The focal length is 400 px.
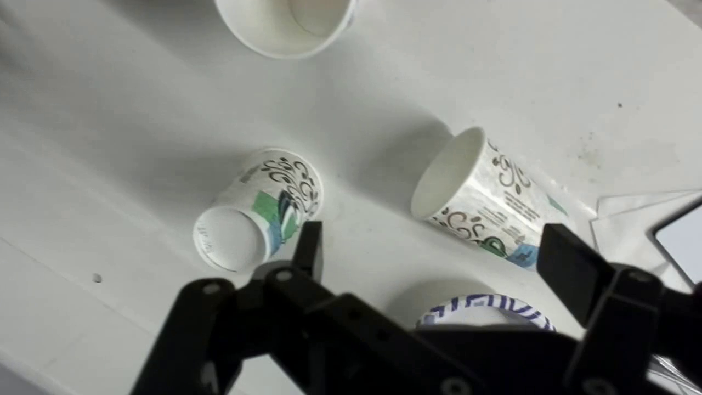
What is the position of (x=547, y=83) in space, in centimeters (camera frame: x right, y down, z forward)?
(15.8, -9.5, 33.0)

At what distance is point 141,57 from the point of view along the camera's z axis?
377 mm

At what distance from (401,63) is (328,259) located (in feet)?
0.685

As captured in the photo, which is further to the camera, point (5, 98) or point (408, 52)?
point (5, 98)

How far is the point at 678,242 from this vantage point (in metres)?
0.356

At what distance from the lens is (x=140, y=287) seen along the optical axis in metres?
0.479

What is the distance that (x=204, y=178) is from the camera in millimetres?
413

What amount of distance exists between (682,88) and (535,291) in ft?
0.701

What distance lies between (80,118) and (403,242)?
351mm

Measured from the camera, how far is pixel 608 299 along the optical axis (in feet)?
0.320

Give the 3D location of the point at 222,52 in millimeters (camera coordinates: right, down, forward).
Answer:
(-119, -132, 363)

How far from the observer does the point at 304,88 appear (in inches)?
14.30

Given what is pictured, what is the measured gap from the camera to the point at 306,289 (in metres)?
0.109

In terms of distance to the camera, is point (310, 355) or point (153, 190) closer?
point (310, 355)

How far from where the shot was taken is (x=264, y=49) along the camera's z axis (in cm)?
25.0

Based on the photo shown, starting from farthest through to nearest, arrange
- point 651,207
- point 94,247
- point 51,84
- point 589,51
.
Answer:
point 94,247
point 51,84
point 651,207
point 589,51

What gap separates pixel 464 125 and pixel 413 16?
10.0 centimetres
